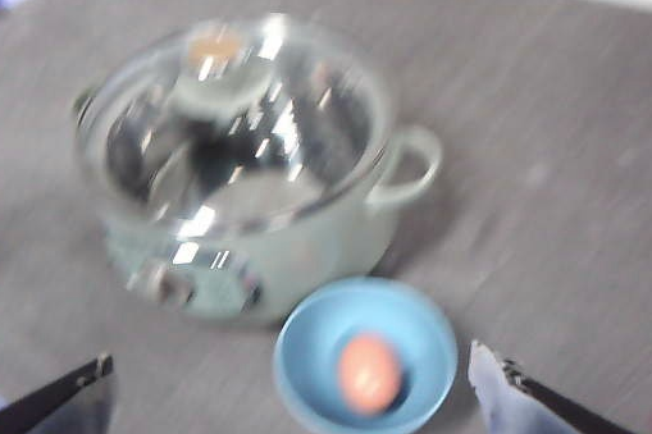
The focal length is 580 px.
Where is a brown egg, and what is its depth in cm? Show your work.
Location: (369, 364)
Opposite edges: (370, 333), (370, 414)
Span in the image = 414 − 333 = 81 px
Real span ≈ 5.7 cm
Distance from the camera = focal length × real span / span in the image = 580 × 5.7 / 81 = 40.8 cm
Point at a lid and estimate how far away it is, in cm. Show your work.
Location: (244, 94)
Opposite edges: (79, 143), (389, 109)
Span in the image = √((389 − 79)² + (143 − 109)²) = 312 px
Real span ≈ 22.8 cm
Distance from the camera = focal length × real span / span in the image = 580 × 22.8 / 312 = 42.4 cm
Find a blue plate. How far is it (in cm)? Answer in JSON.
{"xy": [351, 306], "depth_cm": 42.1}
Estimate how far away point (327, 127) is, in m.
0.499
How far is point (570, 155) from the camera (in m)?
0.546
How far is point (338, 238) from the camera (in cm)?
39.8
